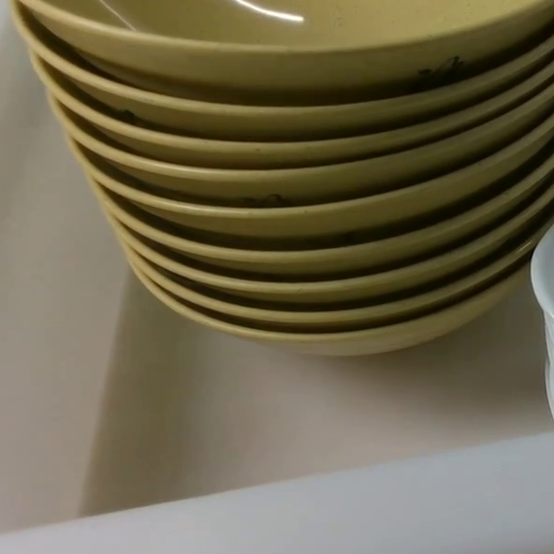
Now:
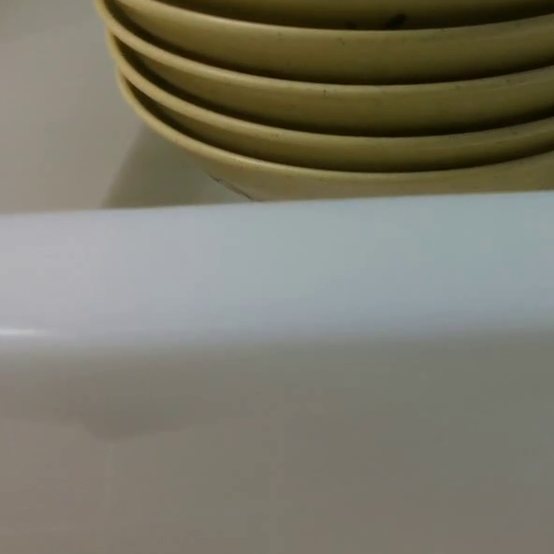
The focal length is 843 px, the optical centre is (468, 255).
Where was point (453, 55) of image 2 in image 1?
[389, 257]
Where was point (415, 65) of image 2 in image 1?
[361, 267]
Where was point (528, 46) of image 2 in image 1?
[446, 238]
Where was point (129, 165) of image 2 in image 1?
[127, 298]
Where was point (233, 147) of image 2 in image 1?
[226, 327]
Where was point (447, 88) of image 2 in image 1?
[389, 279]
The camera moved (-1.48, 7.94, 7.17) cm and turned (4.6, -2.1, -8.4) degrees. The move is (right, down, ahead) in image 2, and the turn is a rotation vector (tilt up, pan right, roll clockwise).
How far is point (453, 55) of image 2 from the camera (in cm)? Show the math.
In image 1: (389, 257)
Lens distortion: small
With the camera's turn undone = (389, 257) rotated by (-4.6, 2.1, 8.4) degrees = (415, 315)
Shift in y = 315 - 55 = 260 px
Pixels from centre = 315 - 255 = 60 px
Depth = (focal length * move down - pixels from centre * move ahead) / shift = (843 * 7.94 - 60 * 7.17) / 260 = (6693.42 - 430.2) / 260 = 6263.22 / 260 = 24.1 cm
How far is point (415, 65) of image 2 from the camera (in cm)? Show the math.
In image 1: (361, 267)
Lens distortion: small
With the camera's turn undone = (361, 267) rotated by (-4.6, 2.1, 8.4) degrees = (386, 321)
Shift in y = 321 - 65 = 256 px
Pixels from centre = 321 - 255 = 66 px
Depth = (focal length * move down - pixels from centre * move ahead) / shift = (843 * 7.94 - 66 * 7.17) / 256 = (6693.42 - 473.22) / 256 = 6220.2 / 256 = 24.3 cm
